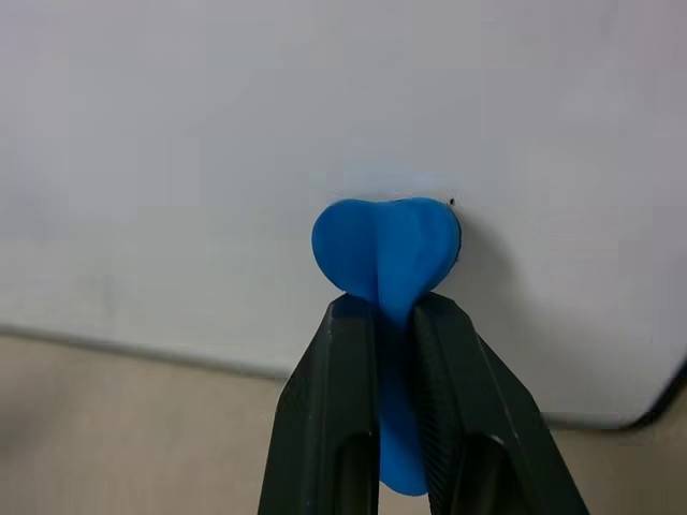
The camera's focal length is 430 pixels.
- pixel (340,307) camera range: 0.08 meters
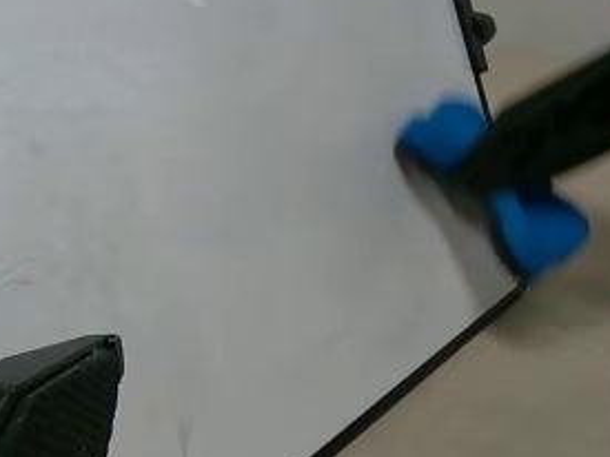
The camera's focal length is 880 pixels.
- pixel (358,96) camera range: 0.28 meters
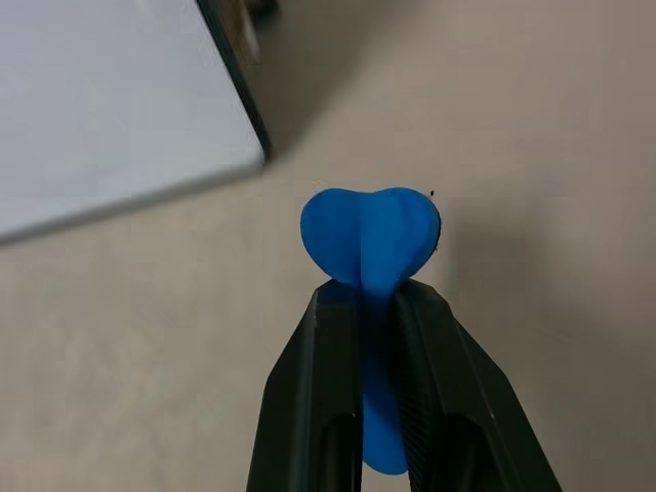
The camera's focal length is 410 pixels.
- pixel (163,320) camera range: 0.18 meters
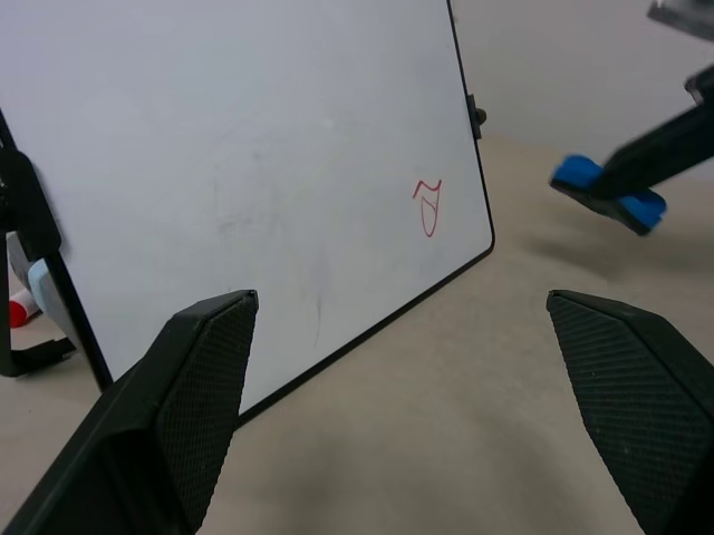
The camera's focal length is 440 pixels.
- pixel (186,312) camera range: 0.08 meters
